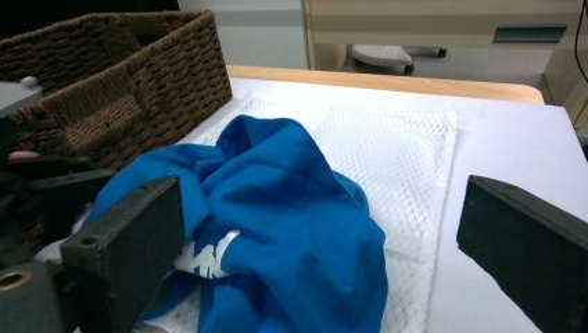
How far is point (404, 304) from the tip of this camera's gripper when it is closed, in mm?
133

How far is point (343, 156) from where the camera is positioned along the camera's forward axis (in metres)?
0.317

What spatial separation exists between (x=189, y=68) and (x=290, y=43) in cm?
126.6

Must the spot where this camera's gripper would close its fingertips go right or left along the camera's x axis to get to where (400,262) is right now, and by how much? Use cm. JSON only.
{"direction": "right", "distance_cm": 6.8}

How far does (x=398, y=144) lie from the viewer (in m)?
0.321

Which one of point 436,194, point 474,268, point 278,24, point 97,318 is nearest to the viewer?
point 97,318

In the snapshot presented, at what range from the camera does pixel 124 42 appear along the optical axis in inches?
18.90

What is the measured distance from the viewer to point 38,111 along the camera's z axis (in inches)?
9.35

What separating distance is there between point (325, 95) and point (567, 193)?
0.283 meters

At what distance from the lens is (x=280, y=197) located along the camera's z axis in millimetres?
181

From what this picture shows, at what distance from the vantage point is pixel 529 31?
112.7 centimetres

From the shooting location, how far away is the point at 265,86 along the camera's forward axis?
0.473 metres

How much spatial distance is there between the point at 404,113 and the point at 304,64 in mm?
1293

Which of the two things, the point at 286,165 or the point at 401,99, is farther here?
the point at 401,99

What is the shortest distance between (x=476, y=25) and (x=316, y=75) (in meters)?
1.030

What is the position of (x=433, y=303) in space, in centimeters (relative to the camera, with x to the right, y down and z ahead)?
(9.0, 8.8, 19.3)

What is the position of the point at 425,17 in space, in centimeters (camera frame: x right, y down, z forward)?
(54.8, -61.9, 124.5)

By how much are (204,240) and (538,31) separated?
4.772ft

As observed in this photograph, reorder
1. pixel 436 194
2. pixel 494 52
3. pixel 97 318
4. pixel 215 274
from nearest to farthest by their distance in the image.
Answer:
pixel 97 318 → pixel 215 274 → pixel 436 194 → pixel 494 52

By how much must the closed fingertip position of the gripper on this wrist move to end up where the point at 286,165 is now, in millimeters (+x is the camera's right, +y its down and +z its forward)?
(-13, -7, 68)

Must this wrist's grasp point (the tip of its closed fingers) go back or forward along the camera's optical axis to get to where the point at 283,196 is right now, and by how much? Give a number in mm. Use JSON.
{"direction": "forward", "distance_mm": 69}

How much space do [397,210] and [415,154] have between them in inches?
3.10

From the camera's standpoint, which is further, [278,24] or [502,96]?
[278,24]

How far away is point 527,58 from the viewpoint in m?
1.780

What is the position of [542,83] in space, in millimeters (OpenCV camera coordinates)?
(1284, -423, 1538)

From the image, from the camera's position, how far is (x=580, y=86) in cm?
119.3

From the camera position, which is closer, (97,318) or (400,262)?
(97,318)
